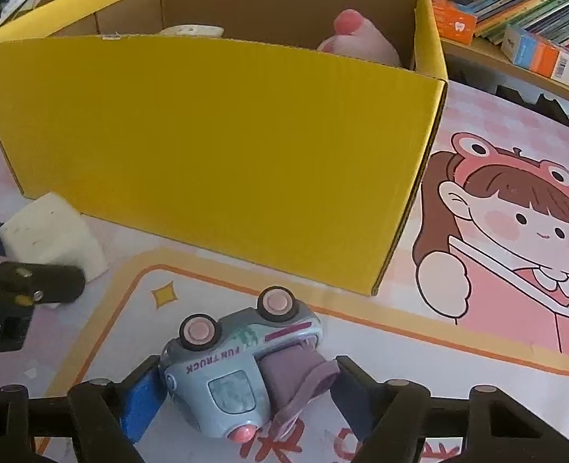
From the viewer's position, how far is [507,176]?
0.289m

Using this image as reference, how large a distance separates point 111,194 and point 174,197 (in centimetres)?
4.2

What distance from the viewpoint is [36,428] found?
68 mm

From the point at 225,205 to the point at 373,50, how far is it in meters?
0.160

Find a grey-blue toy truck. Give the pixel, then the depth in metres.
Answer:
(228, 368), 0.112 metres

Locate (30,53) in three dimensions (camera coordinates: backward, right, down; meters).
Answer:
(-0.145, -0.114, -0.086)

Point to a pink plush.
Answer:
[360,36]

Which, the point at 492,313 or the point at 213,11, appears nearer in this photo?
the point at 492,313

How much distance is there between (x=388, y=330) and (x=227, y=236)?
3.61 inches

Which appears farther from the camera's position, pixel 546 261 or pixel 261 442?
pixel 546 261

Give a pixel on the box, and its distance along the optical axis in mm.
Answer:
[206, 147], 160 mm

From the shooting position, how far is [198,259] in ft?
0.682

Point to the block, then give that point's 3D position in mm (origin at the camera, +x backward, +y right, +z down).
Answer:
(51, 232), at (-176, -115, -1)

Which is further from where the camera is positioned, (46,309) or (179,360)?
(46,309)

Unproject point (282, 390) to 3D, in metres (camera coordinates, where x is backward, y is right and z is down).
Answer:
(-0.112, 0.000, 0.047)

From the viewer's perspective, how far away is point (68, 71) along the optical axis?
0.148 meters

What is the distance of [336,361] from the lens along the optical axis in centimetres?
12.1

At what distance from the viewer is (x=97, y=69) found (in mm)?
144

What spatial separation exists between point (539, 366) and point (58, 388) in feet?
0.795

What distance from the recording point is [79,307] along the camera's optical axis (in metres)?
0.182

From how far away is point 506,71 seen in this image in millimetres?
399
